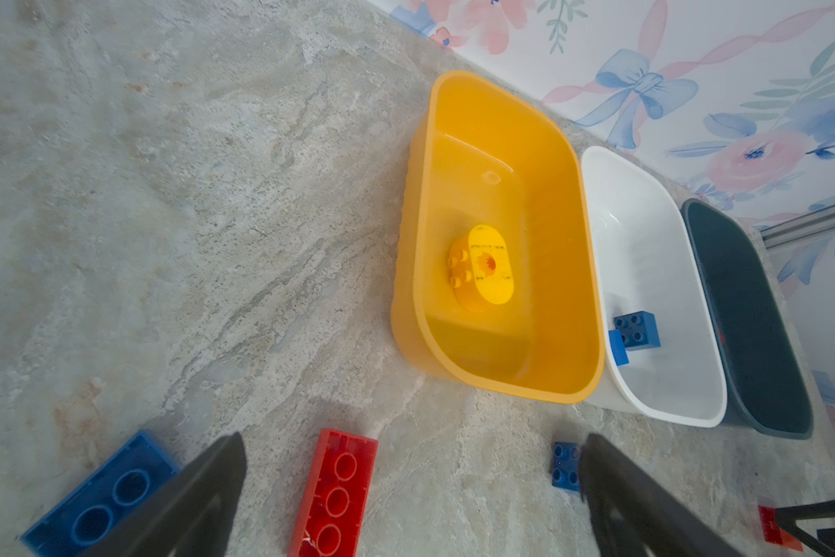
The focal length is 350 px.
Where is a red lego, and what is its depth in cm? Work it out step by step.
Pixel: (334, 501)
Edge pixels: (304, 491), (364, 506)
Size in pixels = √((364 - 304)² + (506 - 491)²) = 62 px
True size ≈ 3.4 cm
Depth = focal length · true size / size in pixels = 350 · 3.4 / 62 = 19.2 cm
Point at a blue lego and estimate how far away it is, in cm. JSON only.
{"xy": [635, 326], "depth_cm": 35.9}
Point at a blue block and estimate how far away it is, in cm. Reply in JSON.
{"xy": [566, 449], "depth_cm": 28.1}
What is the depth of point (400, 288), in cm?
24.0
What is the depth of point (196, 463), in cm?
8.0
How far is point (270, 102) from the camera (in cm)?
28.1
